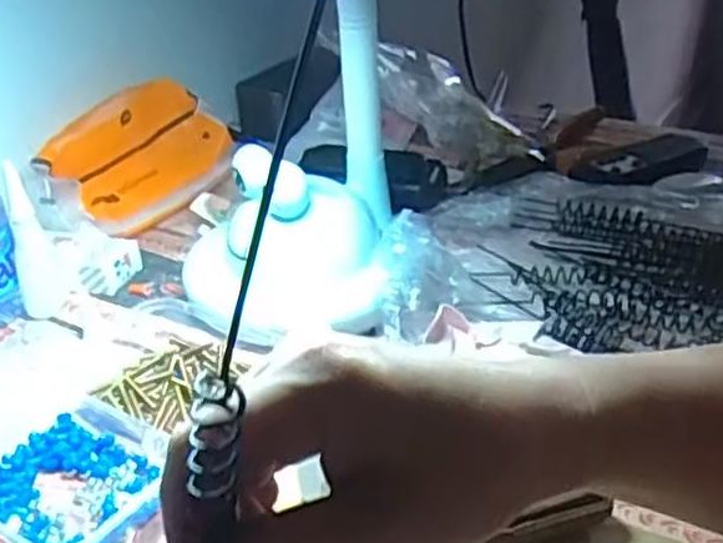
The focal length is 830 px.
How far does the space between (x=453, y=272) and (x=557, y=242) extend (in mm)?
117

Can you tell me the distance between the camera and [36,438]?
1.362 ft

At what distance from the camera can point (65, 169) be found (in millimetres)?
608

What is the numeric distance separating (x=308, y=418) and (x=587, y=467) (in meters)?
0.086

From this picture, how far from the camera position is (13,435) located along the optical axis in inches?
16.67

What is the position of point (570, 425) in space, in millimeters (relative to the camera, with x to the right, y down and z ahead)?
(59, 43, 236)

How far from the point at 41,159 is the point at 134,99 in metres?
0.091

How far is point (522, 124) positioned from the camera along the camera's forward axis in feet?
2.536

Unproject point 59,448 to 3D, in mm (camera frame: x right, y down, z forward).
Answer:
(-151, 88, 407)

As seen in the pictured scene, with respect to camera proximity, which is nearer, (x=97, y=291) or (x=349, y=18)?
(x=349, y=18)

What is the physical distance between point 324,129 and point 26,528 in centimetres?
39.8

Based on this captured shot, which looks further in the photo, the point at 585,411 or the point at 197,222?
the point at 197,222

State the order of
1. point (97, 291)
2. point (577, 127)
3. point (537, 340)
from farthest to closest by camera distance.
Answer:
point (577, 127), point (97, 291), point (537, 340)

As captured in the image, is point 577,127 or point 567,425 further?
point 577,127

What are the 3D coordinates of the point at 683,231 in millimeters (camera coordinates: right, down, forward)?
(214, -26, 562)

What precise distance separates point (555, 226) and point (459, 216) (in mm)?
66

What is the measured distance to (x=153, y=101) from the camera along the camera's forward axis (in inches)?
25.86

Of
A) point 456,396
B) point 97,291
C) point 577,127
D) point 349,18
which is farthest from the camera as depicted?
point 577,127

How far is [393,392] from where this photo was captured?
0.688ft

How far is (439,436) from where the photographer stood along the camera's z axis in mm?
215

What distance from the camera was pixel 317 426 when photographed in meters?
0.209

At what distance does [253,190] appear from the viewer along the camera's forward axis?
495 millimetres

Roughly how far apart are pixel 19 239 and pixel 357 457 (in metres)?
0.373
